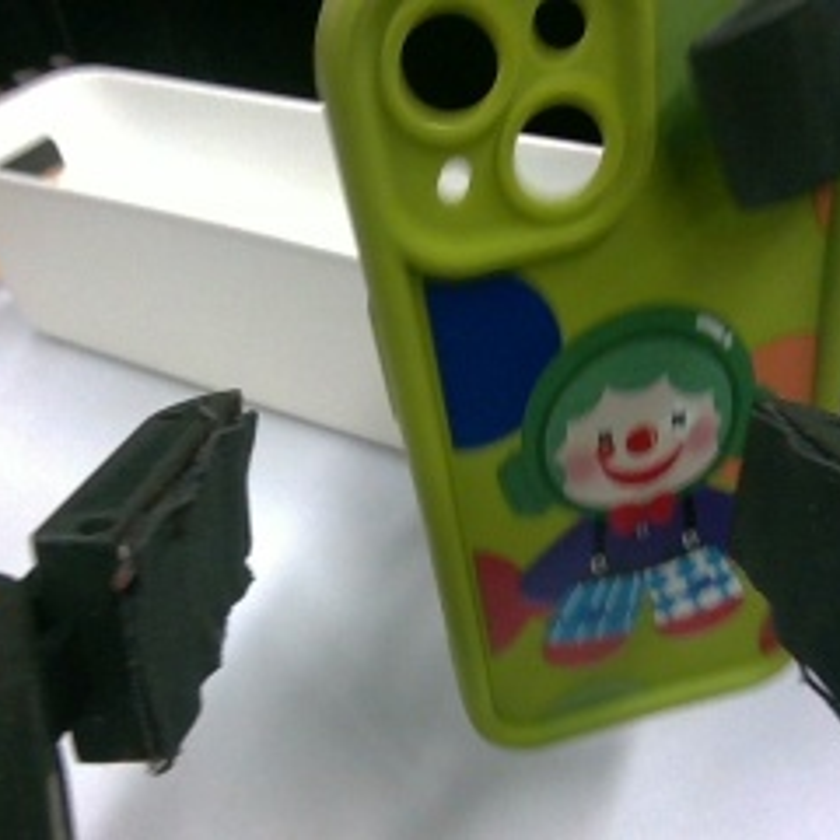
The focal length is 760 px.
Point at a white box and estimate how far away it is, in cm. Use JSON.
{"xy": [173, 253], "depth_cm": 27.4}
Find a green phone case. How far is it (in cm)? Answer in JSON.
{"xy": [596, 306], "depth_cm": 12.5}
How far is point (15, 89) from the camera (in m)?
2.212
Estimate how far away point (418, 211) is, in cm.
11.4
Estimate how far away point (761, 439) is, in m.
0.087
